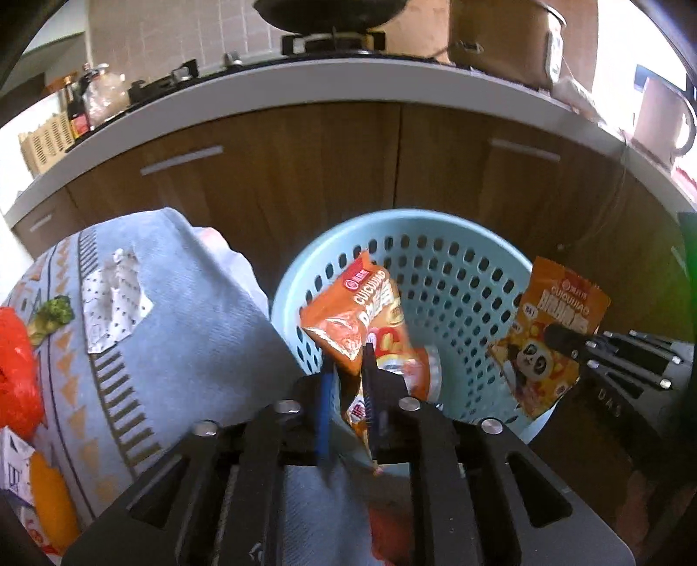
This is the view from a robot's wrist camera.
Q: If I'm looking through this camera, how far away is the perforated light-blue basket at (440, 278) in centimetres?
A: 33.7 centimeters
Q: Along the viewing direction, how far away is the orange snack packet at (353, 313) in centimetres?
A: 10.7 centimeters
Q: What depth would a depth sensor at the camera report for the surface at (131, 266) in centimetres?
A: 14.3 centimeters
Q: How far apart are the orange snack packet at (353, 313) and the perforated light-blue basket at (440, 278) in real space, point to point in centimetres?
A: 26.0 centimeters
